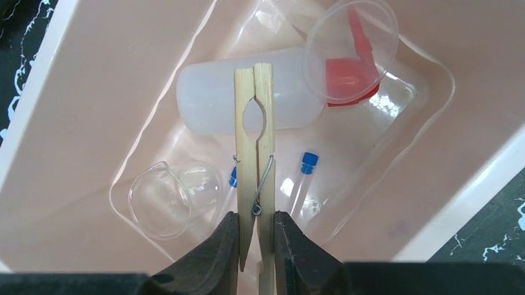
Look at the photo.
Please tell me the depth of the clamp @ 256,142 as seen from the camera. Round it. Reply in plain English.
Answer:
Measured from the camera, the clamp @ 256,142 is 0.14 metres away.
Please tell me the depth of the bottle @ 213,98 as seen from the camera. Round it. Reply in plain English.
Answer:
Measured from the camera, the bottle @ 213,98 is 0.24 metres away.
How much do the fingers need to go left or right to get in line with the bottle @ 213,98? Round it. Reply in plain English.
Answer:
The arm's lateral step to align the jaws with the bottle @ 213,98 is 0.03 metres left.
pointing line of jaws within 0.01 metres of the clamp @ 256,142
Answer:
No.
